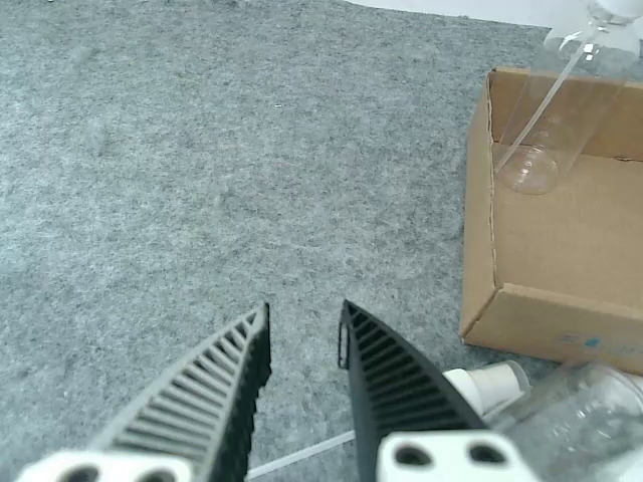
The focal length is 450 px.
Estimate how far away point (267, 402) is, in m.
0.237
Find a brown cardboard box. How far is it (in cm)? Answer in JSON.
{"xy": [553, 280], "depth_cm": 28.3}
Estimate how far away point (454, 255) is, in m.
0.290
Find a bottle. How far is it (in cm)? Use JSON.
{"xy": [586, 57], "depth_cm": 25.0}
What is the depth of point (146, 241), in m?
0.294
